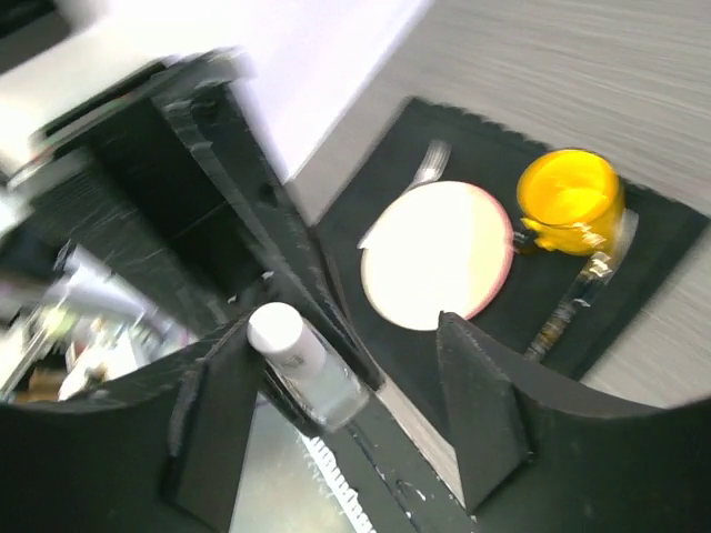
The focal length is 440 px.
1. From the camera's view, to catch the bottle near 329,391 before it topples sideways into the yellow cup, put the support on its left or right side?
right
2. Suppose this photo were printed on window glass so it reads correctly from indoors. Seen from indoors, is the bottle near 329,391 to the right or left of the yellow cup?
left
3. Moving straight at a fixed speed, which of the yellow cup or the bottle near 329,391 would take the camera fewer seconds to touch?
the bottle
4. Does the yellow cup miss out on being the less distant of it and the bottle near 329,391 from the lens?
yes
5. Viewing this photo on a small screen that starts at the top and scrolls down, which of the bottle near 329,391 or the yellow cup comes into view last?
the bottle
